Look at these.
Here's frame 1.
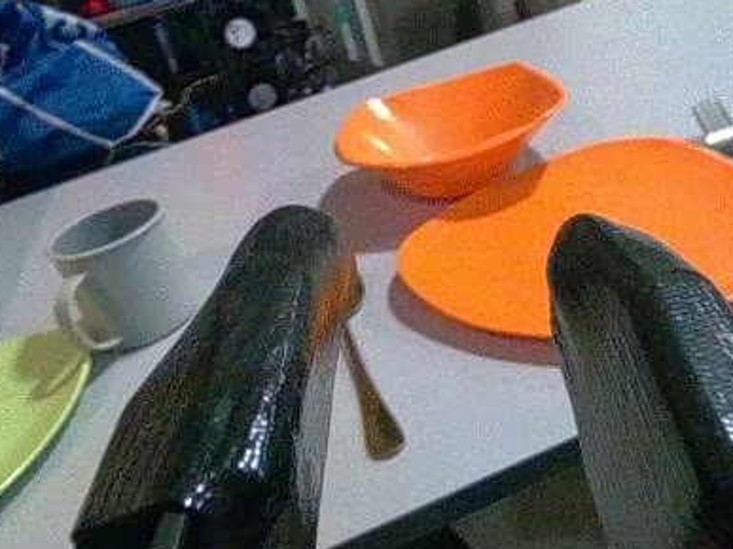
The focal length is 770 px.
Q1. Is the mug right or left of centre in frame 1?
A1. left

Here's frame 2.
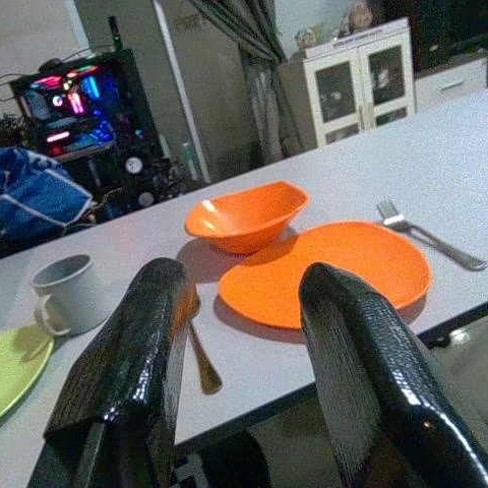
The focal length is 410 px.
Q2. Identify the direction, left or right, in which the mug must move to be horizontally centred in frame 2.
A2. right

